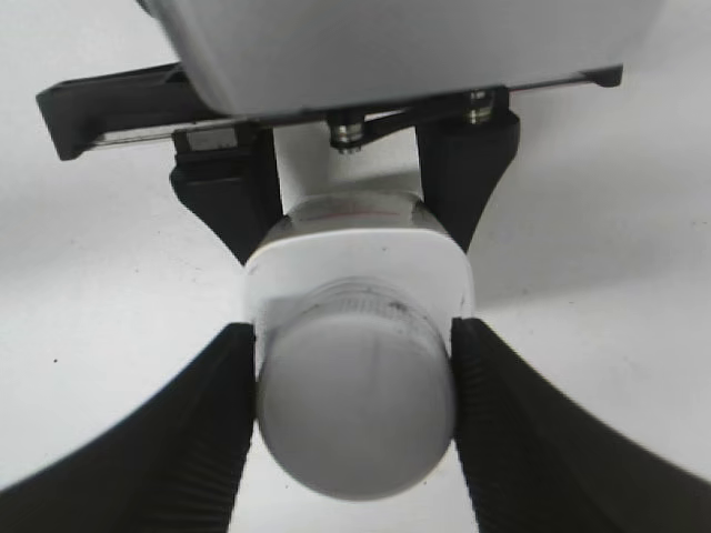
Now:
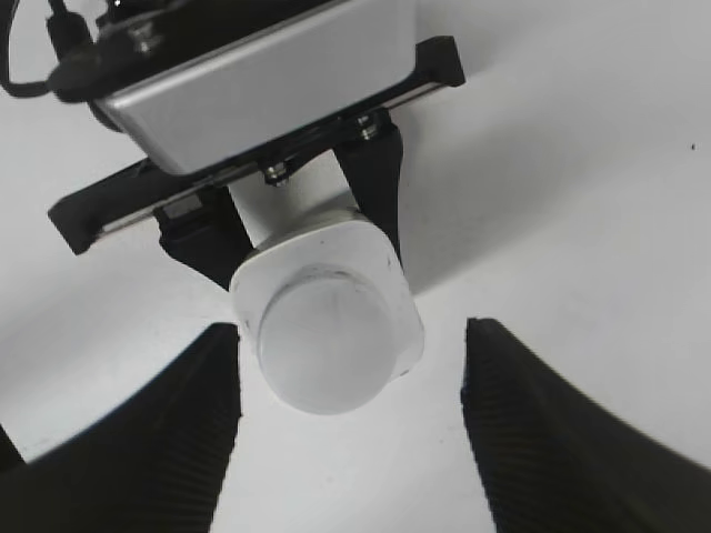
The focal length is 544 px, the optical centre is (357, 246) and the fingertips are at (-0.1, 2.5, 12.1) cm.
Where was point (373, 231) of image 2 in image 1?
[455, 254]
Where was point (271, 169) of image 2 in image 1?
[343, 128]
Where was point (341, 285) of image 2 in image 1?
[394, 332]
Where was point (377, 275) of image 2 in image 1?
[443, 317]
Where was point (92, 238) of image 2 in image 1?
[88, 144]
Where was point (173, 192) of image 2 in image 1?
[206, 118]
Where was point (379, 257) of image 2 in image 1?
[453, 292]
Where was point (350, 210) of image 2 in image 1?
[414, 200]
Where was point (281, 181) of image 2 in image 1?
[351, 148]
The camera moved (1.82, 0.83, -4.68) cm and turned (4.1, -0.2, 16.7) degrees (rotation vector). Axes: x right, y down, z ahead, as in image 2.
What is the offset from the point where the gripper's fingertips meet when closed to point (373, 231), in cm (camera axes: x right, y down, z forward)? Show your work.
Same point in image 1: (455, 254)
Lens distortion: small
Without the rotation = (455, 254) rotated by (-4.1, 0.2, -16.7) degrees = (461, 264)
Disparity in x = 461 - 373 = 88 px
Pixels from centre = 461 - 357 = 104 px
Depth = (focal length * move right - pixels from centre * move ahead) / disparity = (544 * 1.82 - 104 * (-4.68)) / 88 = (990.08 - (-486.72)) / 88 = 1476.8 / 88 = 16.8 cm
Right of the camera = (x - centre x) * depth / focal length = (373 - 357) * 16.8 / 544 = 0.5 cm
Down from the camera = (y - centre y) * depth / focal length = (231 - 246) * 16.8 / 544 = -0.5 cm
Offset = (right, down, depth) - fingertips = (0.5, -0.5, 16.8) - (-0.1, 2.5, 12.1) = (0.6, -3.0, 4.7) cm
Between the fingers? no
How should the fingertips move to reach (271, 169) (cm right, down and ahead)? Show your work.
Same point in image 1: (343, 128)
Lens distortion: small
Without the rotation = (343, 128) rotated by (-4.1, 0.2, -16.7) degrees = (318, 176)
Disparity in x = 318 - 271 = 47 px
Pixels from centre = 318 - 357 = -39 px
Depth = (focal length * move right - pixels from centre * move ahead) / disparity = (544 * 1.82 - (-39) * (-4.68)) / 47 = (990.08 - 182.52) / 47 = 807.56 / 47 = 17.2 cm
Right of the camera = (x - centre x) * depth / focal length = (271 - 357) * 17.2 / 544 = -2.7 cm
Down from the camera = (y - centre y) * depth / focal length = (169 - 246) * 17.2 / 544 = -2.4 cm
Offset = (right, down, depth) - fingertips = (-2.7, -2.4, 17.2) - (-0.1, 2.5, 12.1) = (-2.6, -4.9, 5.1) cm
Between the fingers? no
